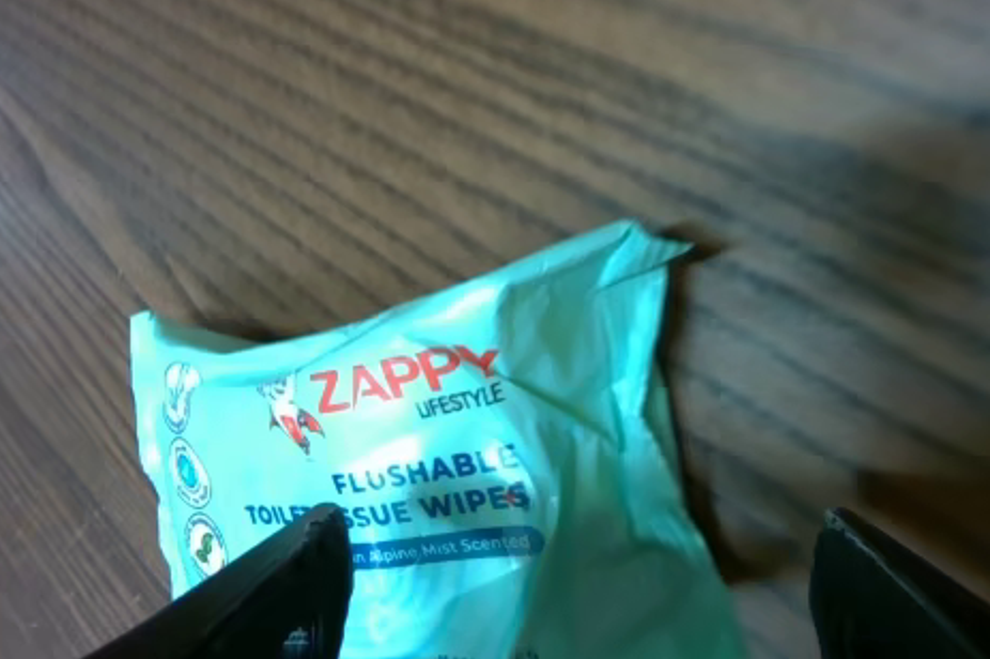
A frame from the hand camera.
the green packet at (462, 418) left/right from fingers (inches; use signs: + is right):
-0.7
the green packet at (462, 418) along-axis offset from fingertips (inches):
0.5
